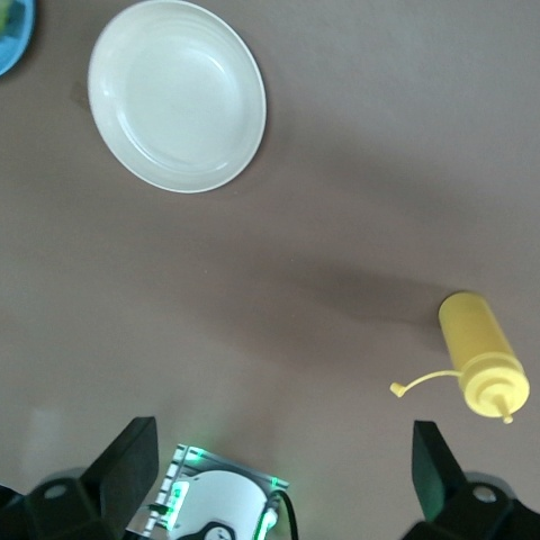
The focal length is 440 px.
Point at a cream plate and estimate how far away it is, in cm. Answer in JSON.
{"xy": [176, 89], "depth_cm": 49.1}
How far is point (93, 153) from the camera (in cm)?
53.4
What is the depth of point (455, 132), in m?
0.484
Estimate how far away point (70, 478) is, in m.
0.111
